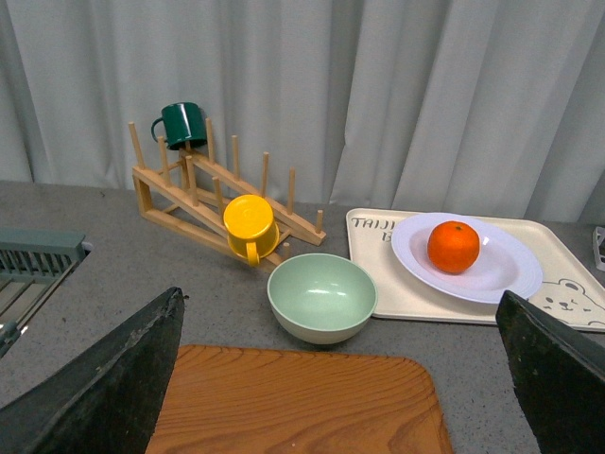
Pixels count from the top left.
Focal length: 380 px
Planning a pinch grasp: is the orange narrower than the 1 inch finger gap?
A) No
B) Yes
A
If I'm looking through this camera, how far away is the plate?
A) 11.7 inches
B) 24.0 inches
B
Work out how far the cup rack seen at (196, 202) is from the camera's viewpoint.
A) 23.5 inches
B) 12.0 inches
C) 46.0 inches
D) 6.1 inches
A
